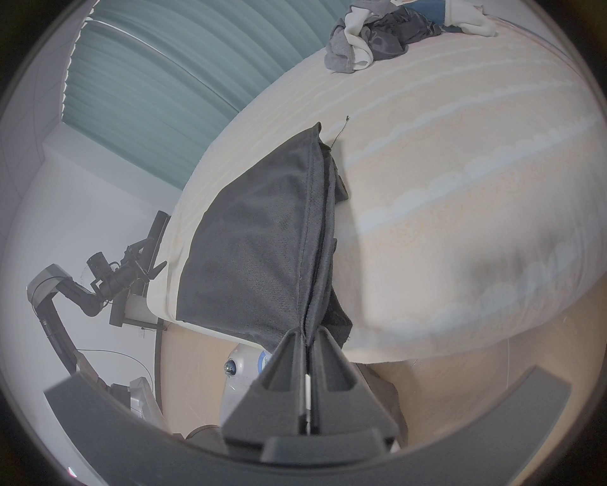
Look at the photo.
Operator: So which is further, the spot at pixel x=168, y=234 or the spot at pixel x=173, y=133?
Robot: The spot at pixel x=173, y=133.
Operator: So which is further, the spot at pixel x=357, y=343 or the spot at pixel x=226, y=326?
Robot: The spot at pixel x=226, y=326.
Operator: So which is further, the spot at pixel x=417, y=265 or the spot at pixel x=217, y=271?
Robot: The spot at pixel x=217, y=271.
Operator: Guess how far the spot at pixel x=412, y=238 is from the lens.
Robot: 9.0 centimetres.
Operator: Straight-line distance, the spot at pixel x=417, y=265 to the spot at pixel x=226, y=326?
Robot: 17.4 centimetres.
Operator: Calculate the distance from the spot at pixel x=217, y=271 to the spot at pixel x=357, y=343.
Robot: 16.6 centimetres.
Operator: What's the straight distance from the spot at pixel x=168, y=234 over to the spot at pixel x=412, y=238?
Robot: 100.6 centimetres.
